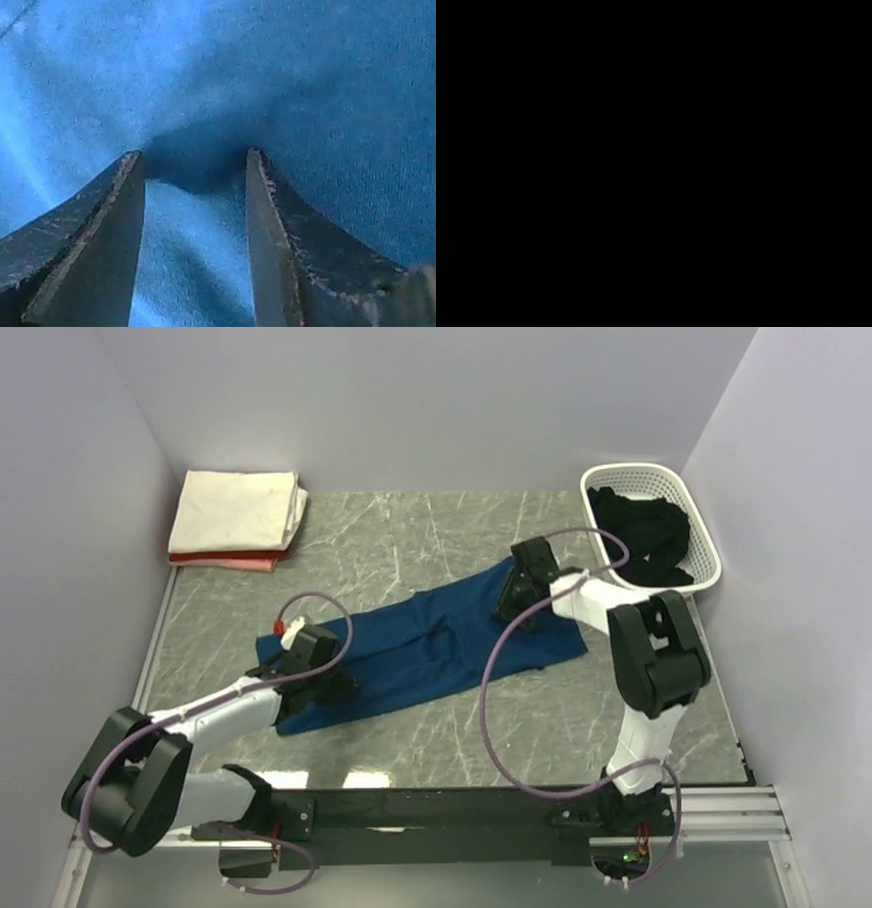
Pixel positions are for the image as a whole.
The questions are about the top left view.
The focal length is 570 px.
Please give distance of the spot at pixel (362,61) from the spot at pixel (54,104).
[A] 50 millimetres [B] 81 millimetres
=> [B]
Verify: the spot at pixel (247,294) has smaller depth from the camera than the spot at pixel (362,61).
[A] Yes [B] No
=> [B]
Do you think the spot at pixel (405,61) or the spot at pixel (5,113) is closer to the camera?
[A] the spot at pixel (405,61) [B] the spot at pixel (5,113)
=> [A]
